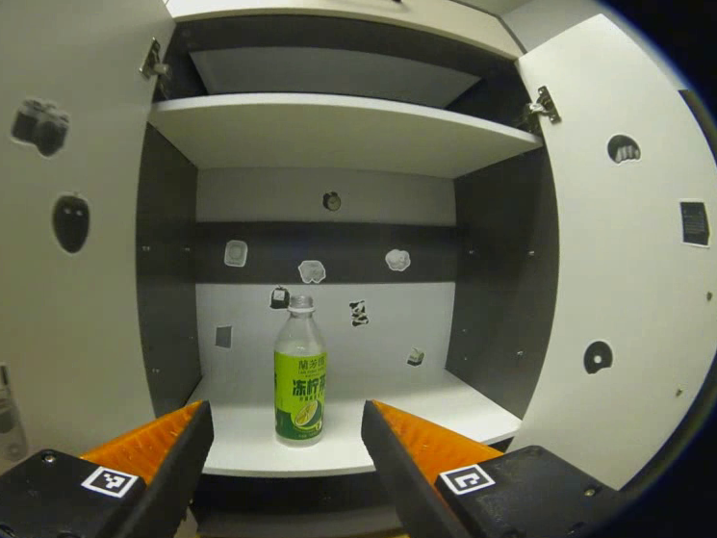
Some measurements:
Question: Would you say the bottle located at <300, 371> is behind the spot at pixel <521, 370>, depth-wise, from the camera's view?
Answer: no

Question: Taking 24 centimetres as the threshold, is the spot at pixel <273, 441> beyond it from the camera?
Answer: yes

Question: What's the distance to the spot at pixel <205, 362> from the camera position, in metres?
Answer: Around 0.473 metres.

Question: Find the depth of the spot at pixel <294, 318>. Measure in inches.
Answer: Its depth is about 12.9 inches.

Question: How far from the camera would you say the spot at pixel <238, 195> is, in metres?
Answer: About 0.482 metres.

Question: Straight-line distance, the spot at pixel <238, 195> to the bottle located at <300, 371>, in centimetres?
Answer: Straight line: 35.0 centimetres.

